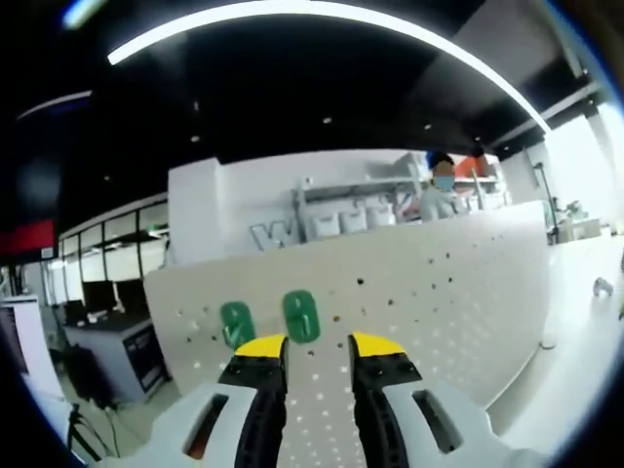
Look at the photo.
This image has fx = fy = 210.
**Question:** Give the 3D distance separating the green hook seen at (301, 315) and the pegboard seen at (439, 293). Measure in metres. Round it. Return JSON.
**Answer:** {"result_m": 0.14}

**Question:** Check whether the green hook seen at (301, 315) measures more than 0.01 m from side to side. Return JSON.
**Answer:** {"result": true}

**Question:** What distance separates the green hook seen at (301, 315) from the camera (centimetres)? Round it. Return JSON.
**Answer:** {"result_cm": 15}

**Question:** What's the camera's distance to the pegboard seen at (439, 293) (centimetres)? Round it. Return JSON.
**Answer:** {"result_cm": 18}

